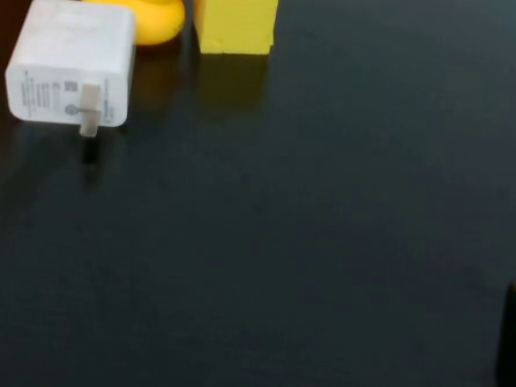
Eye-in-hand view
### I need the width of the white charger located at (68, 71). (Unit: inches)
1.9 inches

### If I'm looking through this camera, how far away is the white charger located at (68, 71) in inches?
11.6 inches

